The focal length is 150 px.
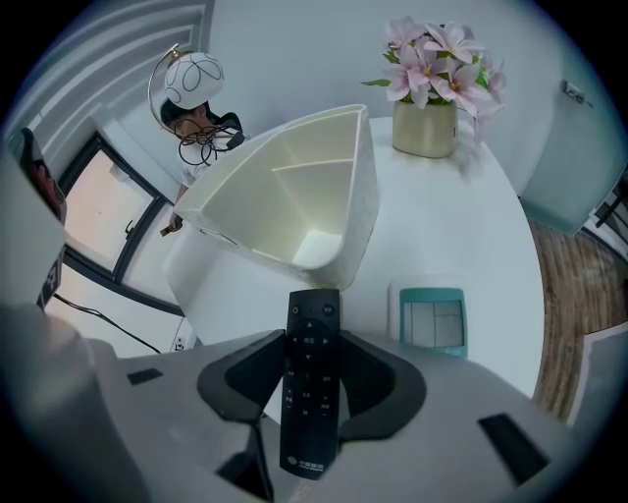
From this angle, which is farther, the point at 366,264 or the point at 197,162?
the point at 197,162

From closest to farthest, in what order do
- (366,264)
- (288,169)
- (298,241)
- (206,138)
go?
(288,169) < (366,264) < (298,241) < (206,138)

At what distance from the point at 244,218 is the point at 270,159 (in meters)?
0.05

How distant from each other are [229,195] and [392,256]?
143 mm

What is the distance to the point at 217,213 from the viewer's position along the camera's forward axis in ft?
0.29

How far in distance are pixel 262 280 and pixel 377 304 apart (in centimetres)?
12.8

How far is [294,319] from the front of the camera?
0.341ft

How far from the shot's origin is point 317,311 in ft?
0.34

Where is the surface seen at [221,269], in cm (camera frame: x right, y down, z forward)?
(-14.6, 1.9, 21.2)

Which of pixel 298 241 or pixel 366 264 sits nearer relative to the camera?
pixel 366 264

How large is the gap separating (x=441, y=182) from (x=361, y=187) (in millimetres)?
150

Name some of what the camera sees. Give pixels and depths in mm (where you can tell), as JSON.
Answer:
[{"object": "globe lamp", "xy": [191, 79]}, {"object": "small teal-framed panel", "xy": [432, 319], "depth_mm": 82}, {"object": "remote control", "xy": [310, 393], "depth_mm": 88}]

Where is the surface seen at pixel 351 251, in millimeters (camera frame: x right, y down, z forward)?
(26, -4, 101)

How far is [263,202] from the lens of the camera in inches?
4.52

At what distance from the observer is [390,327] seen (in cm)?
9.6

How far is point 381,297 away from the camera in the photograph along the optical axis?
0.377ft

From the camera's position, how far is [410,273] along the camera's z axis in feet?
0.37

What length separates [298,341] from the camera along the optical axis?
0.323 feet
